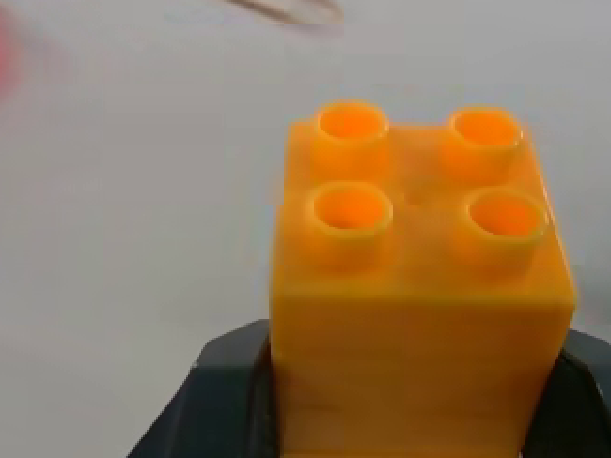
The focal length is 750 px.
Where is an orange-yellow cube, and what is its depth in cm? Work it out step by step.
Pixel: (422, 290)
Edge pixels: (271, 293), (573, 302)
Size in the image = sqrt((573 - 271)^2 + (302 - 293)^2) = 302 px
Real size: about 3.2 cm
Distance from the camera = focal length * real size / size in the image = 750 * 3.2 / 302 = 7.9 cm
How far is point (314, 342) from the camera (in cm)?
8.2
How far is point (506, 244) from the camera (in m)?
0.077
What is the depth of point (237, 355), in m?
0.084
